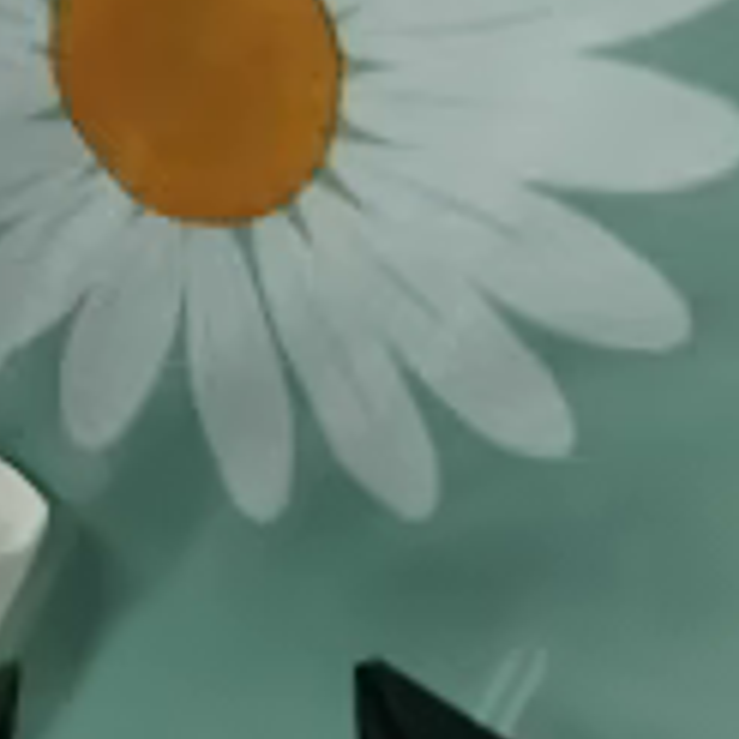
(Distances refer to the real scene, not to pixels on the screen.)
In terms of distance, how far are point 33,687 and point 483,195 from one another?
0.126 metres

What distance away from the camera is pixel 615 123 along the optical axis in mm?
162

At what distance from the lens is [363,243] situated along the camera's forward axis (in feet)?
0.594

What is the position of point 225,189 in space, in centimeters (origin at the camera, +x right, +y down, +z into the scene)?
(-1.9, -2.4, 18.4)

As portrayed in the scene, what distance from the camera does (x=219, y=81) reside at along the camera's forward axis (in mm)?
177

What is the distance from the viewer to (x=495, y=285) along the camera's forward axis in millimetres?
177

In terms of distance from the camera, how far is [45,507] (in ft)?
0.737

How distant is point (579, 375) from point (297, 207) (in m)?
0.042

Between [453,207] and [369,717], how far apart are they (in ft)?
0.224

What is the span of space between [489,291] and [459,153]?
1.8cm

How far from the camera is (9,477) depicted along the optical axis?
22.4 centimetres

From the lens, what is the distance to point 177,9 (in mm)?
175

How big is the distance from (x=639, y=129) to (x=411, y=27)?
0.029 metres

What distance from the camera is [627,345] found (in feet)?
0.571

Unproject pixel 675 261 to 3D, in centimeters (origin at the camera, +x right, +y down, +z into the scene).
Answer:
(3.5, -1.2, 16.7)

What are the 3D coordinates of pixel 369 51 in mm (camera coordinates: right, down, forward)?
(0, -38, 169)

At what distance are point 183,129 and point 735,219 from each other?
0.229 ft

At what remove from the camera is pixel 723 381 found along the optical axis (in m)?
0.171
